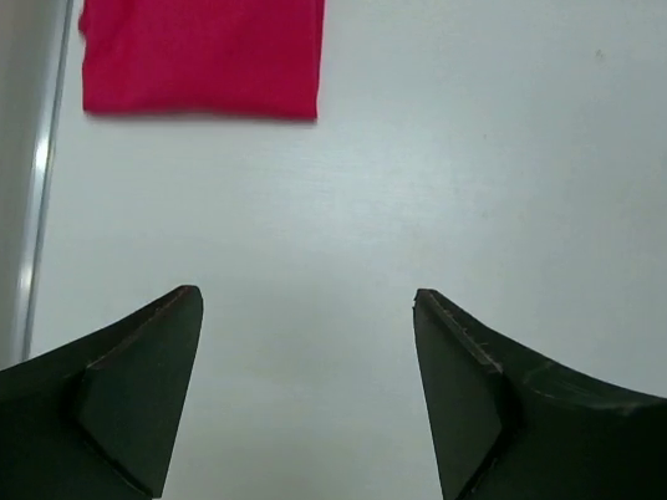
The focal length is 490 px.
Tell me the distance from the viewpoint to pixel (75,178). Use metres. Maybe 0.44 m.
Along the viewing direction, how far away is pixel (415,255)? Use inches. It's about 17 in away.
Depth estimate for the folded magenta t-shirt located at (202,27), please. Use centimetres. Approximately 44 cm.
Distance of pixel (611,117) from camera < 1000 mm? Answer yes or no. yes
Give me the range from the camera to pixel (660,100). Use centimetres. Looks like 46 cm.
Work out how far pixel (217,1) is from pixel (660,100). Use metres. ~0.43 m
